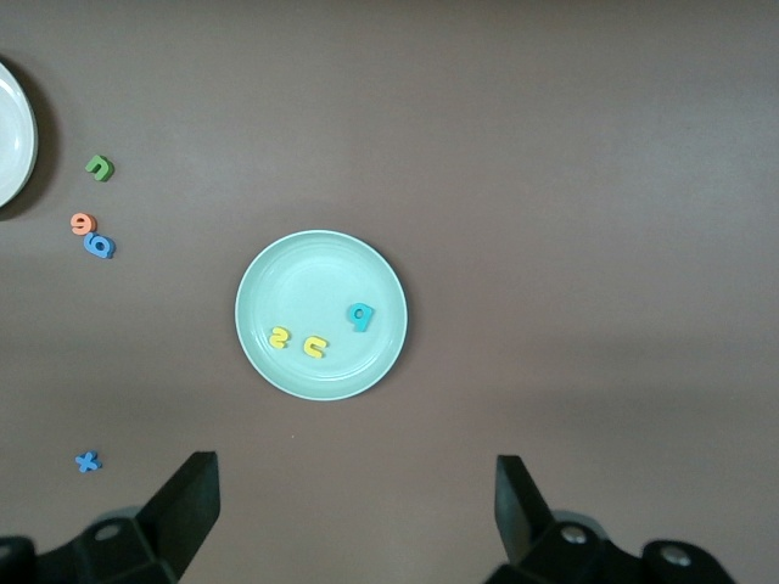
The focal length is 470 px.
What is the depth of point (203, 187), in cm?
55.3
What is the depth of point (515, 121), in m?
0.523
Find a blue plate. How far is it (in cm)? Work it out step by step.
Location: (314, 285)
Edges: (235, 315), (407, 315)
Apparent size = 407 - 235 = 172 px
Physical size ~ 19.9 cm
Depth = focal length * physical size / apparent size = 470 * 19.9 / 172 = 54.4 cm
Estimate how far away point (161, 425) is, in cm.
59.5
